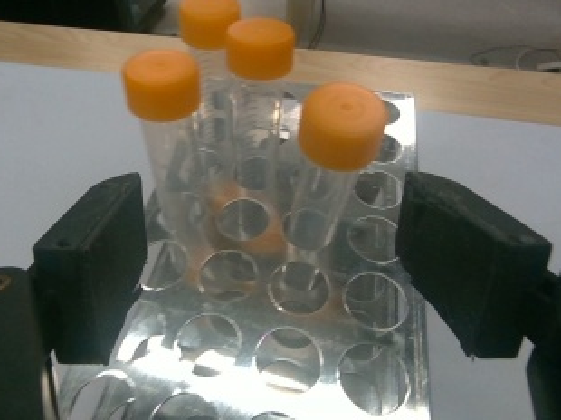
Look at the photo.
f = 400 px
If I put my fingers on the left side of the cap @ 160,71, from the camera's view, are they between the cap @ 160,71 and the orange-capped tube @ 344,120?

no

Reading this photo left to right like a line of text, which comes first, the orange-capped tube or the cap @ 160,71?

the cap

